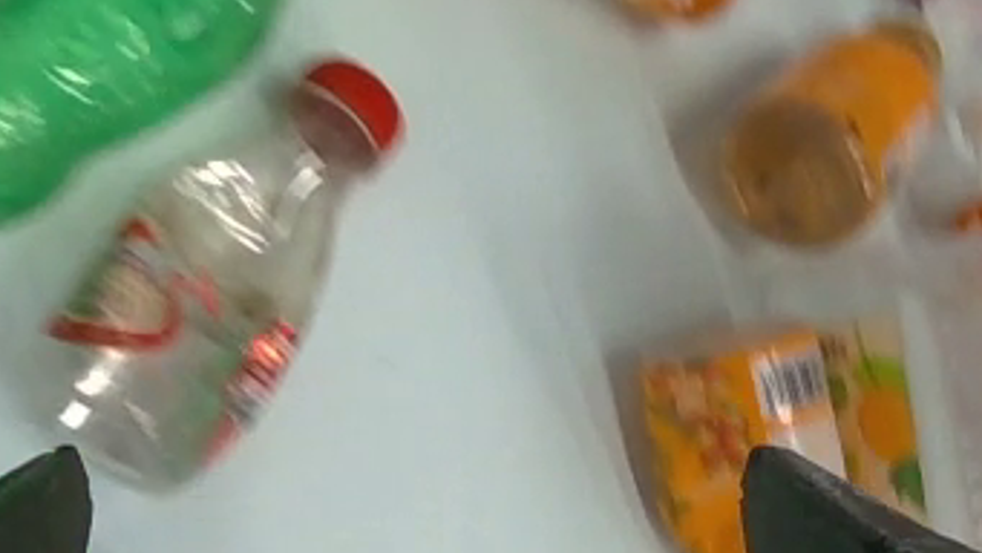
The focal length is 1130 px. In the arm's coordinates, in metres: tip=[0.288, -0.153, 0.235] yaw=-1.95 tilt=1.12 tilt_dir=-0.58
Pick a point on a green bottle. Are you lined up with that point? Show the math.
Green bottle: at (131, 24)
Where the gripper would land if lowered vertically: (154, 534)
Error right in the picture ≈ -0.021 m
Error up in the picture ≈ 0.144 m
Picture right, in the arm's axes = (cos(yaw), sin(yaw)) = (cos(-1.95), sin(-1.95)) = (-0.370, -0.929)
Picture up, in the arm's axes = (-sin(yaw), cos(yaw)) = (0.929, -0.370)
Move = error right × picture right + error up × picture up = -0.021 × (-0.370, -0.929) + 0.144 × (0.929, -0.370) = (0.142, -0.034) m
Target = tip + move = (0.288, -0.153) + (0.142, -0.034) = (0.430, -0.187) m
Distance to move = √(0.142² + (-0.034)²) = 0.146 m
Lined up (within 0.02 m)? 0.146 ≥ 0.02, so no
